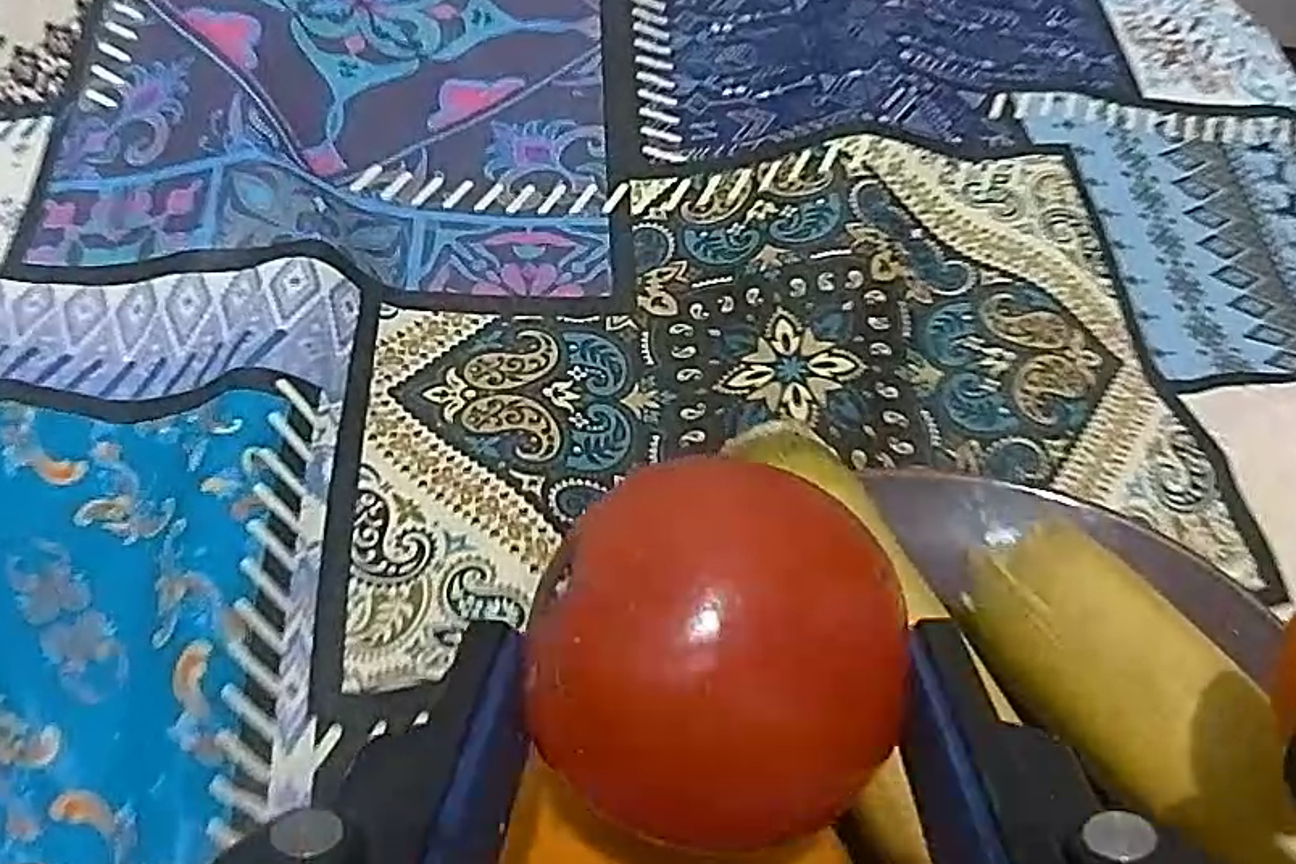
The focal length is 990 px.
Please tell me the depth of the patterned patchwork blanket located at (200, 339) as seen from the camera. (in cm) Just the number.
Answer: 23.7
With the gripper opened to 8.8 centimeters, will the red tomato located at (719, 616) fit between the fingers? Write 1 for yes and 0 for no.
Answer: 1
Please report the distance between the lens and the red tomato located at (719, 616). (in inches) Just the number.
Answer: 3.9
